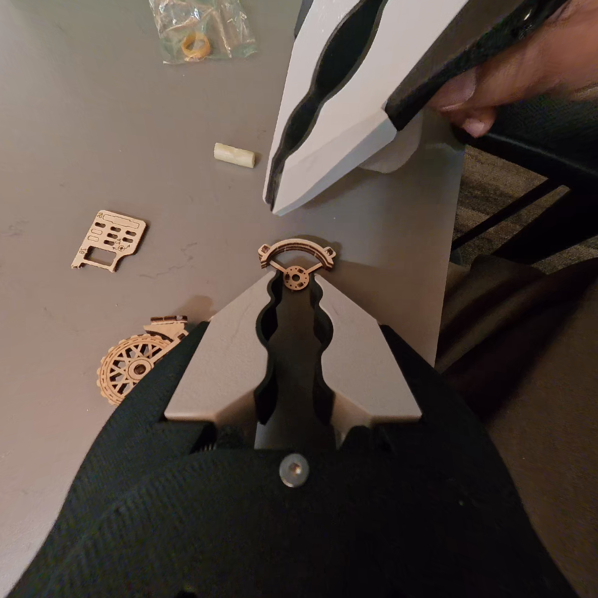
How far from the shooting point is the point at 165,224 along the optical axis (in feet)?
0.510

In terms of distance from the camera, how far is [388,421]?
6.3 cm

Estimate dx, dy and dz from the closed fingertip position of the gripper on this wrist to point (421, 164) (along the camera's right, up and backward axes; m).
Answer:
(0.090, 0.084, -0.032)

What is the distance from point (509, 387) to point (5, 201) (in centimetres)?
30.8

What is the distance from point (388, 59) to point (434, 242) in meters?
0.117

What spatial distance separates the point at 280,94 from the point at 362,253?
0.136 meters

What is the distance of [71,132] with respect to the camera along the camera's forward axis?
0.162 metres

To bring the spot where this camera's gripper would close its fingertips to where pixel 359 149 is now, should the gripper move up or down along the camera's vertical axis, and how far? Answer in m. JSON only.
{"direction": "up", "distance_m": 0.042}

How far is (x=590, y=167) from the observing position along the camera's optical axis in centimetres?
16.7

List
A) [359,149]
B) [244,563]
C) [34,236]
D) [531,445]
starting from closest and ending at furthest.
[244,563]
[359,149]
[531,445]
[34,236]

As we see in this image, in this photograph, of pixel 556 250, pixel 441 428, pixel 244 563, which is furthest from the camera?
pixel 556 250

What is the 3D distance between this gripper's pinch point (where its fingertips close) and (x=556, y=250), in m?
0.306

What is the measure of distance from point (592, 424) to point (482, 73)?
0.528ft

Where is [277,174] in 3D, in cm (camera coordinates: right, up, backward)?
(-1.0, 5.9, -12.0)

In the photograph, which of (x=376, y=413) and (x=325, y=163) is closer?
(x=376, y=413)

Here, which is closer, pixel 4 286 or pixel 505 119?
pixel 4 286

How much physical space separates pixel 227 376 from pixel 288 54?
0.245 meters

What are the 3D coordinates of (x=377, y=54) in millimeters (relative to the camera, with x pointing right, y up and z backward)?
(26, 81, -83)

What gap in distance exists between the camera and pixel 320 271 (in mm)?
158

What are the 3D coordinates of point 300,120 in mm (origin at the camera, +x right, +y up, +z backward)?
(1, 78, -110)

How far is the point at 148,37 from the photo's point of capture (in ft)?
0.607

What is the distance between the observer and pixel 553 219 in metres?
0.251

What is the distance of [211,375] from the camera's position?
74 mm

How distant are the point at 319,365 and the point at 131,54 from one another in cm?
25.5

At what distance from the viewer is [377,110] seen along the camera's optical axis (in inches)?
3.30

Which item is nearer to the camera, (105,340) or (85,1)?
(105,340)

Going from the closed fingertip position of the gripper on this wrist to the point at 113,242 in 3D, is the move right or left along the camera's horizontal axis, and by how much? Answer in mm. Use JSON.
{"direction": "left", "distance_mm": 108}
